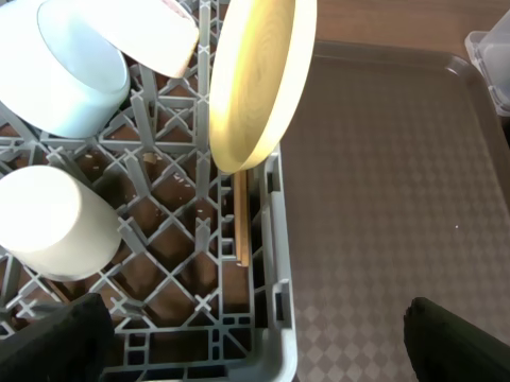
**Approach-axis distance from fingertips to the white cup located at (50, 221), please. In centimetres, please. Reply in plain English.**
Looking down the gripper's axis, the fingertips are behind the white cup located at (50, 221) by 11.5 cm.

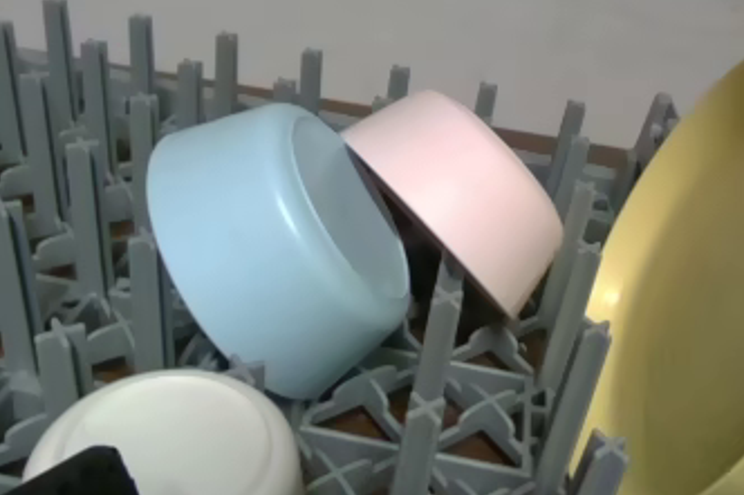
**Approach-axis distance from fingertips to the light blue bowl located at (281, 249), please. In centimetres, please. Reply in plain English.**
Looking down the gripper's axis, the fingertips are behind the light blue bowl located at (281, 249) by 14.3 cm.

